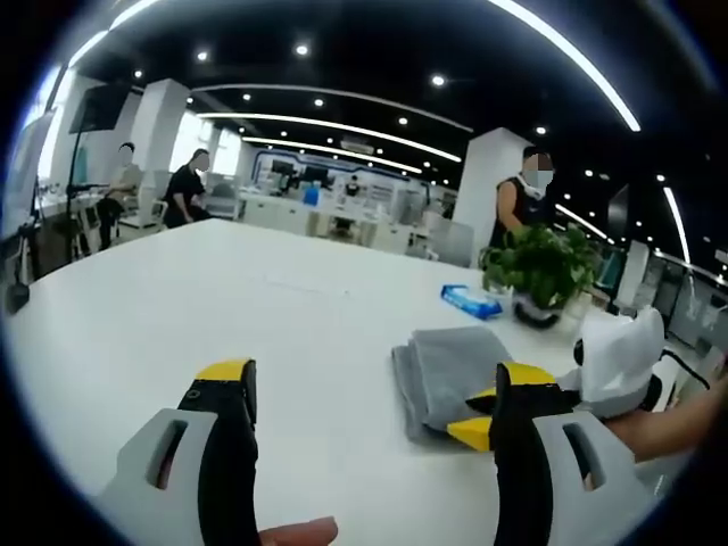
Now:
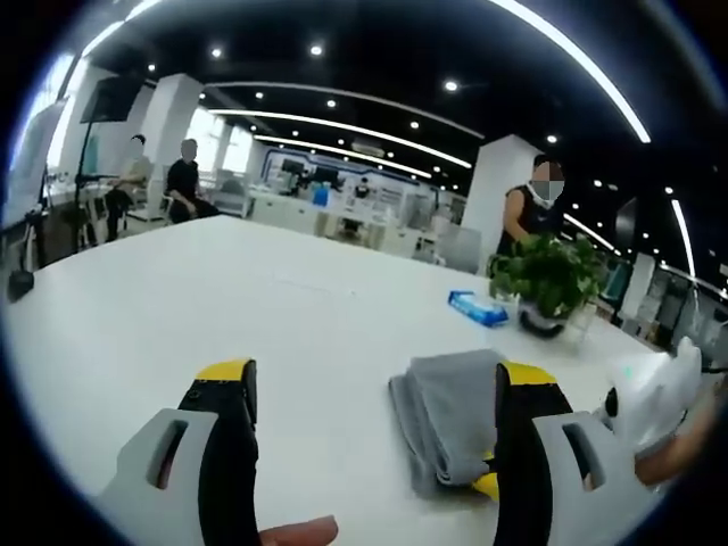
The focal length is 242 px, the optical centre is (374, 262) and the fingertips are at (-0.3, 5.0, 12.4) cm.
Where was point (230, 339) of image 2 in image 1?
[224, 340]
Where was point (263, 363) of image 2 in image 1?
[260, 363]
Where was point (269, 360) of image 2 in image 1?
[265, 360]
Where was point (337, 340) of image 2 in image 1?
[330, 339]
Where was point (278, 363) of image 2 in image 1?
[274, 364]
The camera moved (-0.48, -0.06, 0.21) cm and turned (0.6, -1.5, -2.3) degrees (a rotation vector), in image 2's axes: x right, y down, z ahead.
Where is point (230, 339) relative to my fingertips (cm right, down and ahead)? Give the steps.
Same point in image 1: (224, 340)
Lens distortion: too large to triangulate
Depth: about 27.2 cm
Right of the camera: about -19.4 cm
Down from the camera: about 10.3 cm
From the fingertips = (right, down, depth) - fingertips = (-19.4, 10.3, 27.2) - (-0.3, 5.0, 12.4) = (-19.1, 5.3, 14.8) cm
Would the fingertips close on that exact spot? no
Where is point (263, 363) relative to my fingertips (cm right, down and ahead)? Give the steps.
Same point in image 1: (260, 363)
Lens distortion: too large to triangulate
Depth: about 25.5 cm
Right of the camera: about -13.6 cm
Down from the camera: about 12.3 cm
From the fingertips = (right, down, depth) - fingertips = (-13.6, 12.3, 25.5) - (-0.3, 5.0, 12.4) = (-13.3, 7.3, 13.1) cm
Would the fingertips close on that exact spot? no
